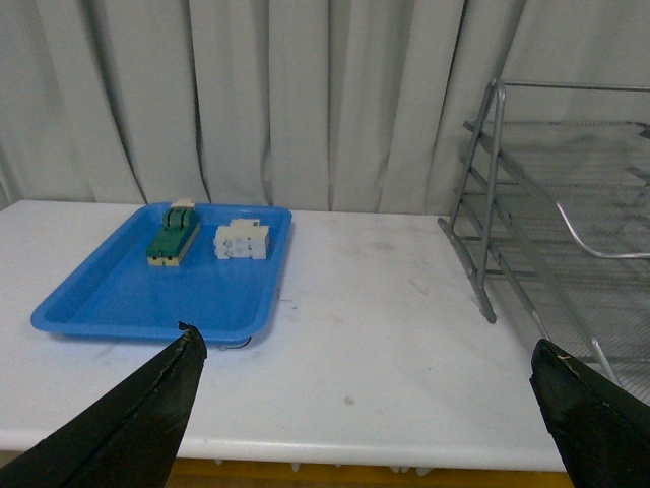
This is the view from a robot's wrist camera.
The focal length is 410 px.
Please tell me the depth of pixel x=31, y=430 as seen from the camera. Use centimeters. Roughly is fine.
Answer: 36
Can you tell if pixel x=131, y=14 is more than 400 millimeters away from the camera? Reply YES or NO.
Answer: YES.
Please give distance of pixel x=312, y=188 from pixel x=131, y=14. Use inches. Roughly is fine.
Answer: 15
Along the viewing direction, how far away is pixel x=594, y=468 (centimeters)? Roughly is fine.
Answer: 8
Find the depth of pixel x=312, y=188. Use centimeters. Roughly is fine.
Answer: 72
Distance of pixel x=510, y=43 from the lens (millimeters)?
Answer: 590
